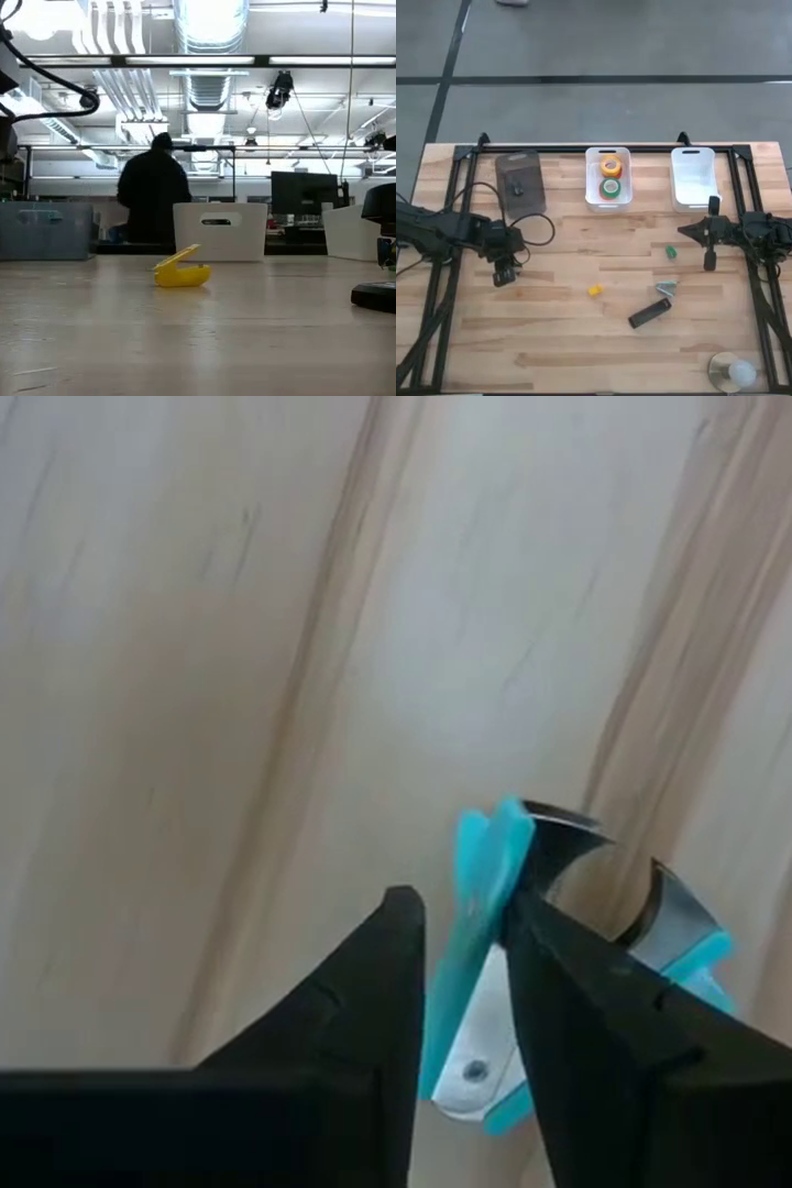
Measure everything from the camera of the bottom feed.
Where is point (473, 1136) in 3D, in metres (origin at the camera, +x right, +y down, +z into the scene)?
(0.017, 0.075, 0.154)

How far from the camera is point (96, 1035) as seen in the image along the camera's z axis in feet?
0.46

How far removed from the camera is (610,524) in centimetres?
14.6

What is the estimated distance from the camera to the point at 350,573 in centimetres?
14.0

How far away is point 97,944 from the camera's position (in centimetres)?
14.0

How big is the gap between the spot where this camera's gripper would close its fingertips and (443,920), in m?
0.04

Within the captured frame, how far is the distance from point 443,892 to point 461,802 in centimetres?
1.9

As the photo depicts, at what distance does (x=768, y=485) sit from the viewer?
0.15 metres

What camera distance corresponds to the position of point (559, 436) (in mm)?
143

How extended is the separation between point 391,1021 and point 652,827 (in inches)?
4.09

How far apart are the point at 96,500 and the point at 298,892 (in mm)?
84

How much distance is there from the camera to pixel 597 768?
0.494ft

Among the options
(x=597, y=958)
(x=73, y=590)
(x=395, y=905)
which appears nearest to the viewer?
(x=597, y=958)

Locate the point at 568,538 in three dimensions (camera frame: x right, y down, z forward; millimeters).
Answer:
(35, -52, 145)

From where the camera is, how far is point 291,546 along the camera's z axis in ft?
0.45

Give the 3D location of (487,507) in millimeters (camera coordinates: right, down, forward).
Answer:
(18, -57, 143)

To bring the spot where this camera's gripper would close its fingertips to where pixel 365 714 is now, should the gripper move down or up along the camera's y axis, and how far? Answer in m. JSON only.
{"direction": "up", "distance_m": 0.036}

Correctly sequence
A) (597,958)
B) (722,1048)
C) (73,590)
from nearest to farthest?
1. (722,1048)
2. (597,958)
3. (73,590)

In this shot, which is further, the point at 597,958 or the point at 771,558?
the point at 771,558

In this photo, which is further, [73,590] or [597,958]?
[73,590]

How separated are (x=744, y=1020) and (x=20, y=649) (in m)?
0.17

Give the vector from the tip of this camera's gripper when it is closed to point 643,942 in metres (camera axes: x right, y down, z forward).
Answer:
(0.036, 0.009, 0.027)

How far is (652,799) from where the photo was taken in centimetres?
15.3

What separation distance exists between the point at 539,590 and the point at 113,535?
84mm

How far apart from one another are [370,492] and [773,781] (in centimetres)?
10.6

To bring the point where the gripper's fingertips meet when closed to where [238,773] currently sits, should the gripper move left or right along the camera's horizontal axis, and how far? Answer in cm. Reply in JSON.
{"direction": "left", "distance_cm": 4.2}

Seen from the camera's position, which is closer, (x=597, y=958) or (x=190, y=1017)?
(x=597, y=958)
